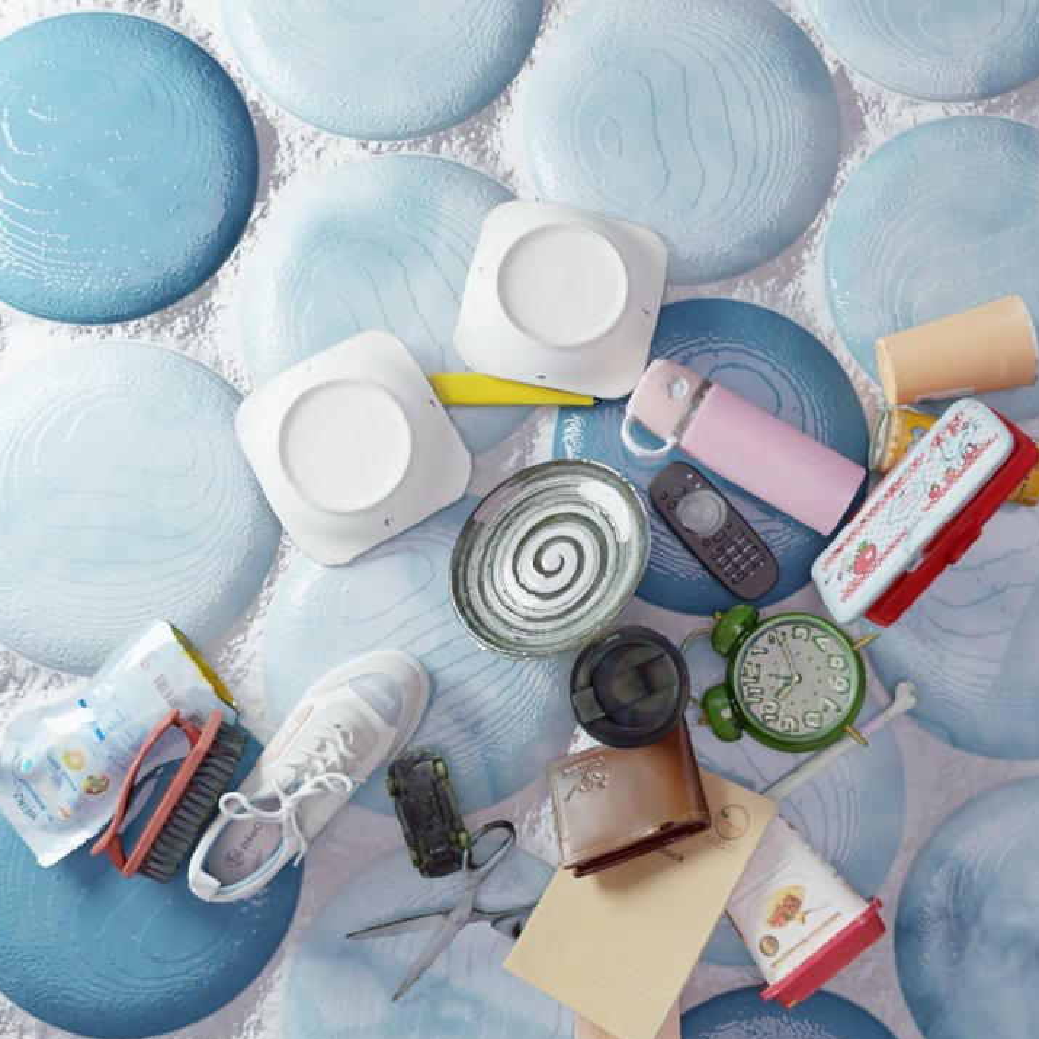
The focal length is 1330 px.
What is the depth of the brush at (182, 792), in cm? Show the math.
Edge pixels: (214, 713), (132, 876)
Physical size across the view ≈ 14.3 cm
Apparent size = √((214 − 132)² + (876 − 713)²) = 182 px
Distance from the camera = focal length × physical size / apparent size = 1330 × 14.3 / 182 = 104.5 cm
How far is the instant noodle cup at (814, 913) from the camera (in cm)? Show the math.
Edge pixels: (765, 830), (883, 933)
Physical size across the view ≈ 12.4 cm
Apparent size = √((883 − 765)² + (933 − 830)²) = 157 px
Distance from the camera = focal length × physical size / apparent size = 1330 × 12.4 / 157 = 105.0 cm
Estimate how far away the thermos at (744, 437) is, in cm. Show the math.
Edge pixels: (629, 397), (856, 496)
Physical size across the view ≈ 20.5 cm
Apparent size = √((856 − 629)² + (496 − 397)²) = 248 px
Distance from the camera = focal length × physical size / apparent size = 1330 × 20.5 / 248 = 109.9 cm
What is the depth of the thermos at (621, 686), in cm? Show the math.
Edge pixels: (628, 624), (628, 748)
Physical size across the view ≈ 9.7 cm
Apparent size = 748 − 624 = 124 px
Distance from the camera = focal length × physical size / apparent size = 1330 × 9.7 / 124 = 104.0 cm
